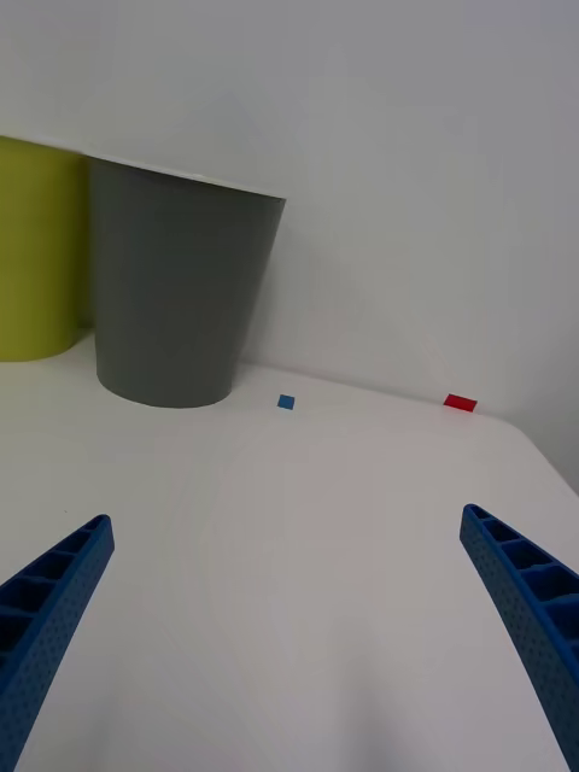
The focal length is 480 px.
Prompt: Please report the distance between the lens and the matching dark gray bin at 175,287.
[A] 44.0 cm
[B] 80.9 cm
Response: A

Prompt: width of the matching dark gray bin at 175,287?
[A] 23.7 cm
[B] 34.3 cm
[C] 11.3 cm
[D] 16.4 cm
Response: D

